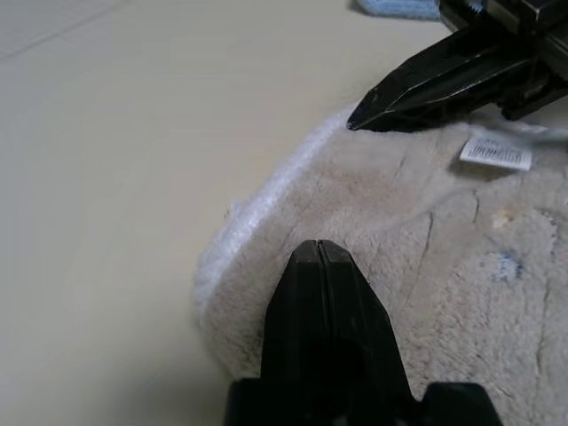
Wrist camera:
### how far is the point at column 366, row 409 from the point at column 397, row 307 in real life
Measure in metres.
0.075 m

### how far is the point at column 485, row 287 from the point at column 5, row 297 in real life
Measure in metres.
0.209 m

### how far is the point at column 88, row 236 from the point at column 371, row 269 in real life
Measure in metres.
0.138 m

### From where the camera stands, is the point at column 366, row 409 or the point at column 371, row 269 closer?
the point at column 366, row 409

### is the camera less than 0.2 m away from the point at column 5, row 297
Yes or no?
yes

